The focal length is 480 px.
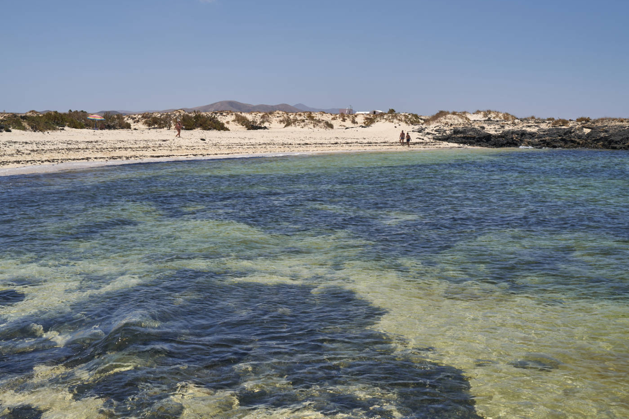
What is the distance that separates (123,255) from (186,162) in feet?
62.3

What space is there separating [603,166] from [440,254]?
22.1 meters

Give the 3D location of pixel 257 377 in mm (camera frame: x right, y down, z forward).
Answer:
(-582, 1702, 4825)

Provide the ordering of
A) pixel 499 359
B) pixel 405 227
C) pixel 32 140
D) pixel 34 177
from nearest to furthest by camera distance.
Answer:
pixel 499 359 → pixel 405 227 → pixel 34 177 → pixel 32 140

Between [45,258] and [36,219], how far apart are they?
3.92 meters

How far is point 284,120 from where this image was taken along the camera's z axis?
198 feet

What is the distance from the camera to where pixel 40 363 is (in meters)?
5.01

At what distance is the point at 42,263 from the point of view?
859cm

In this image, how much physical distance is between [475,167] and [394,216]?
15653 mm

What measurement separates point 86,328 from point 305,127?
5030 centimetres

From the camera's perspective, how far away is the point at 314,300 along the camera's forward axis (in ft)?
23.2

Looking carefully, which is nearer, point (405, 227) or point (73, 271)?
point (73, 271)

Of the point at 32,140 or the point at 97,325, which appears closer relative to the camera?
the point at 97,325

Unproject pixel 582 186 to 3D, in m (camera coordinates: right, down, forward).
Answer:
(10.77, -0.92, 19.60)

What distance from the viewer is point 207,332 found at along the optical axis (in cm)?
586

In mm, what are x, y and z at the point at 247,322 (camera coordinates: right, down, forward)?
(-878, 1481, 6211)

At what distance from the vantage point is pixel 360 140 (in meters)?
43.8

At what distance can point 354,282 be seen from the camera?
7.95m

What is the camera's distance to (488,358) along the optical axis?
211 inches

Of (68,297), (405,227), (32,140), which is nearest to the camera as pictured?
(68,297)

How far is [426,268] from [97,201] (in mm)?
10911

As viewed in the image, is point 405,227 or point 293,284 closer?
point 293,284

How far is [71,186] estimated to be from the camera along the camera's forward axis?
1799 cm
